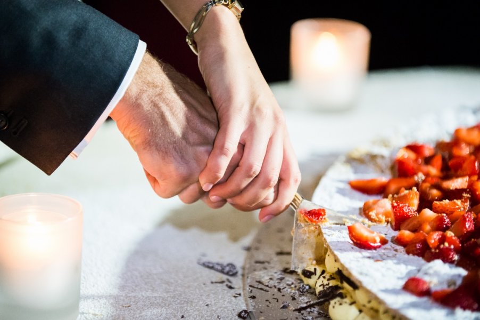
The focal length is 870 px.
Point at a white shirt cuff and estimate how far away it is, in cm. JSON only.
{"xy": [114, 99], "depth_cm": 55.2}
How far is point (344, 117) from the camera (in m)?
0.94
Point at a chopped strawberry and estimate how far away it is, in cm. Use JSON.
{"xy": [365, 237], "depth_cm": 56.3}
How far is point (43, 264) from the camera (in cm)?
51.8
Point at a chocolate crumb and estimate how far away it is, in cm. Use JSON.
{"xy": [221, 268], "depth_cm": 61.8}
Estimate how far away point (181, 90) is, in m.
0.59
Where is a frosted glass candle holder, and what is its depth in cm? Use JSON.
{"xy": [329, 62], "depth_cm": 92.4}
